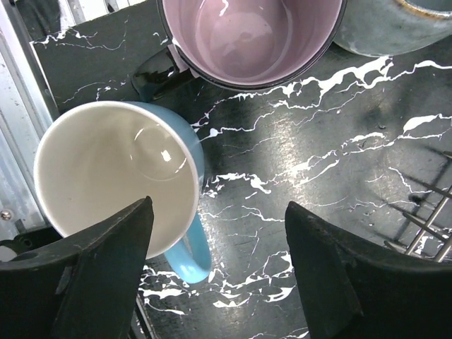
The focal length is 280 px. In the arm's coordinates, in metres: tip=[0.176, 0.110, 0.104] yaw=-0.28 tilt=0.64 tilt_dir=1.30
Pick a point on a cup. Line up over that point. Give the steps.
Cup: pixel (109, 155)
Where the gripper would land: (220, 169)
Gap right in the picture ≈ -0.078 m
Gap up in the picture ≈ 0.019 m
Picture right, in the arm's axes = (cos(yaw), sin(yaw)) = (cos(-0.28), sin(-0.28)) = (0.961, -0.276)
Picture up, in the arm's axes = (-sin(yaw), cos(yaw)) = (0.276, 0.961)
Move = gap right * picture right + gap up * picture up = -0.078 * (0.961, -0.276) + 0.019 * (0.276, 0.961) = (-0.070, 0.040) m
Goal = tip + move = (0.176, 0.110) + (-0.070, 0.040) = (0.106, 0.150) m
Distance to move = sqrt((-0.070)^2 + 0.040^2) = 0.081 m
Already lined up (within 0.02 m)? 0.081 >= 0.02, so no
